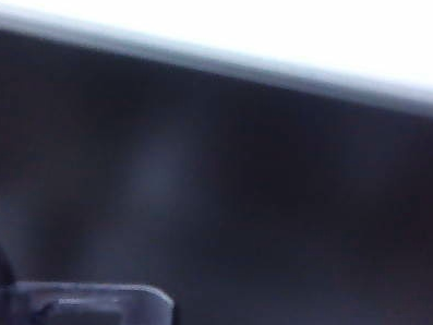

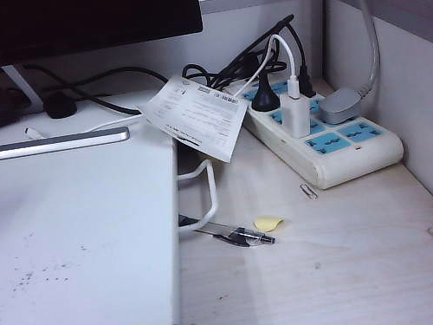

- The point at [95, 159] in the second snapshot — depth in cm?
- The depth of the point at [95, 159] in the second snapshot is 39.9 cm.
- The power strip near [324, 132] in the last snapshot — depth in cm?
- Seen from the camera, the power strip near [324, 132] in the last snapshot lies at a depth of 42.7 cm.
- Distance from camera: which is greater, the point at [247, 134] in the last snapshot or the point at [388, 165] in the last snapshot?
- Of the point at [247, 134] in the last snapshot and the point at [388, 165] in the last snapshot, the more distant from the viewpoint is the point at [247, 134] in the last snapshot.
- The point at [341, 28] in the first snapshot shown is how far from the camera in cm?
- The point at [341, 28] in the first snapshot shown is at a depth of 32.0 cm.
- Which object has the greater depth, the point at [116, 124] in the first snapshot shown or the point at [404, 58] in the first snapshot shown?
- Of the two, the point at [116, 124] in the first snapshot shown and the point at [404, 58] in the first snapshot shown, the farther is the point at [116, 124] in the first snapshot shown.
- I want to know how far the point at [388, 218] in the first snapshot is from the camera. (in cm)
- The camera depth at the point at [388, 218] in the first snapshot is 34.6 cm.
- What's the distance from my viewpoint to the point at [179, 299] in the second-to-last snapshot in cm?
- The range from the camera to the point at [179, 299] in the second-to-last snapshot is 42.8 cm.
